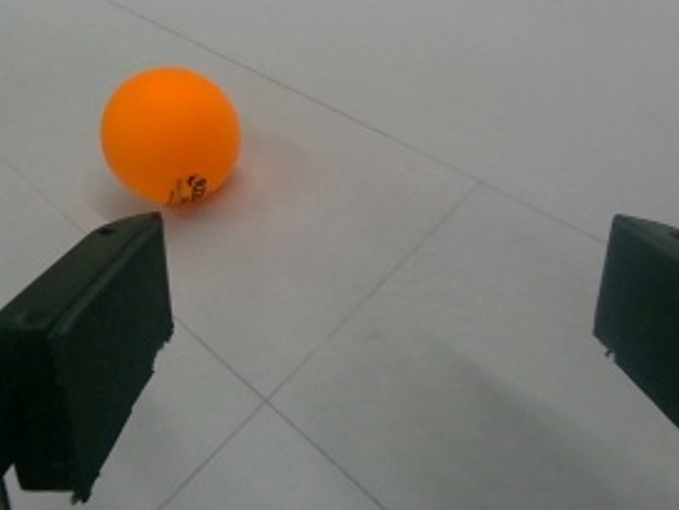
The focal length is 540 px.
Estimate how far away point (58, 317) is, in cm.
6.4
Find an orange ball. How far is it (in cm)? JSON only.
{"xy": [170, 118], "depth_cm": 14.6}
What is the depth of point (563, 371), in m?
0.126
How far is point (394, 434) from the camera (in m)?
0.120
